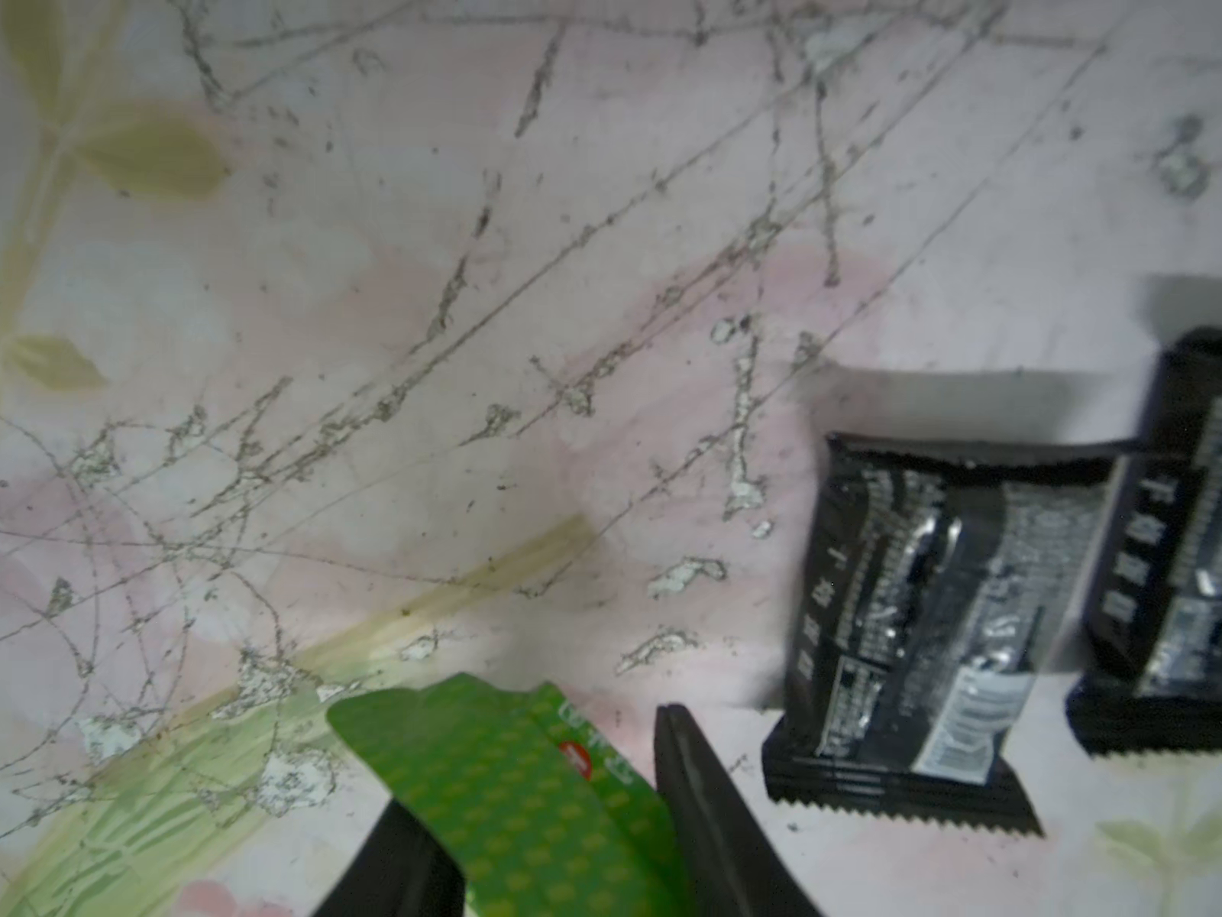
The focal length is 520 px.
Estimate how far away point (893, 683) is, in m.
0.10
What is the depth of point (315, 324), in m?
0.10
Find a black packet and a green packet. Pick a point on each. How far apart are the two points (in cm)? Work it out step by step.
Black packet: at (953, 529), depth ≈ 8.9 cm
Green packet: at (556, 835), depth ≈ 6.7 cm
Gap across the image ≈ 7.6 cm
Depth gap = 8.9 − 6.7 = 2.2 cm
Total distance = √(gap across the image² + depth gap²) = √(7.6² + 2.2²) = 7.9 cm
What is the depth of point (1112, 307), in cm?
9.5
